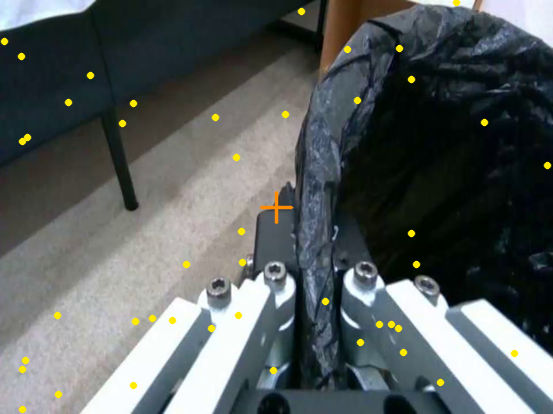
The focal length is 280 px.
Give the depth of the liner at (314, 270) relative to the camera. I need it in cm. 9.7 centimeters
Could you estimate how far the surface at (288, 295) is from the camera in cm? 9.1 centimeters
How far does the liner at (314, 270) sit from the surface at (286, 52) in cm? 122.6 centimeters
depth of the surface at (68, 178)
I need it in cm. 64.0 centimeters
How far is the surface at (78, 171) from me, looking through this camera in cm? 65.7 centimeters
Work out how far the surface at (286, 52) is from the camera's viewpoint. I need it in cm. 121.0 centimeters
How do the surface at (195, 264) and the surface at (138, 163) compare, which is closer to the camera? The surface at (195, 264)
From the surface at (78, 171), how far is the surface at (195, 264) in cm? 36.3 centimeters
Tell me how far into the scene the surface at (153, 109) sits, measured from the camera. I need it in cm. 84.8 centimeters
